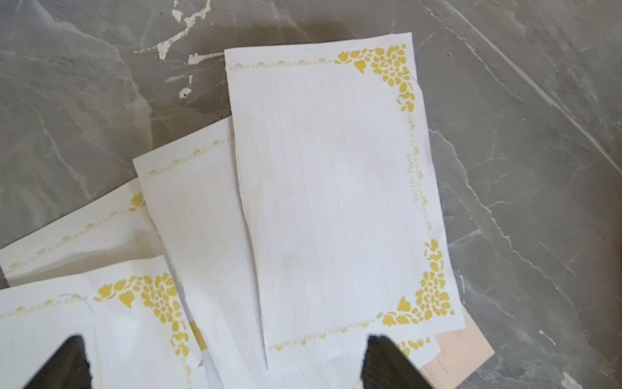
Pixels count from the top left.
The surface at x=480, y=81 has a depth from the camera of 31 cm.
Measured in 3D, the distance from the surface at x=231, y=168 to the surface at x=493, y=119 is 19 cm.
The surface at x=395, y=203 sits 23 cm from the camera.
In the real scene, the surface at x=550, y=120 and the surface at x=480, y=81 are separated by 6 cm, point to point.
